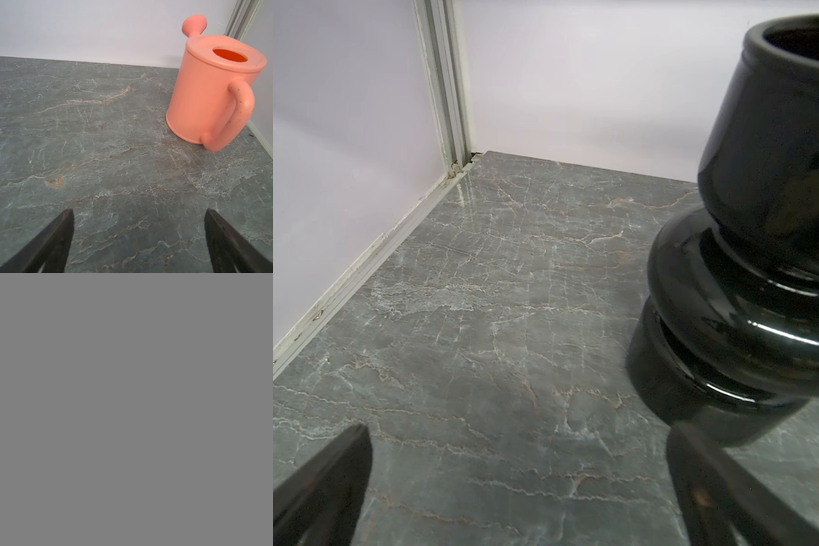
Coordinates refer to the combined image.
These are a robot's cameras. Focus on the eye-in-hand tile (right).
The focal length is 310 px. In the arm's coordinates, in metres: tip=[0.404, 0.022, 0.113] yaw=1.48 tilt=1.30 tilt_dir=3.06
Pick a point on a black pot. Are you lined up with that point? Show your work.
Black pot: at (781, 236)
Going straight down, the gripper lands at: (517, 520)
Error right in the picture ≈ 0.092 m
Error up in the picture ≈ 0.048 m
Picture right, in the arm's axes = (cos(yaw), sin(yaw)) = (cos(1.48), sin(1.48)) = (0.091, 0.996)
Picture up, in the arm's axes = (-sin(yaw), cos(yaw)) = (-0.996, 0.091)
Move = error right × picture right + error up × picture up = 0.092 × (0.091, 0.996) + 0.048 × (-0.996, 0.091) = (-0.039, 0.096) m
New position = tip + move = (0.404, 0.022) + (-0.039, 0.096) = (0.365, 0.118) m
Length of the move = √((-0.039)² + 0.096²) = 0.104 m
Lined up (within 0.02 m)? 0.104 ≥ 0.02, so no
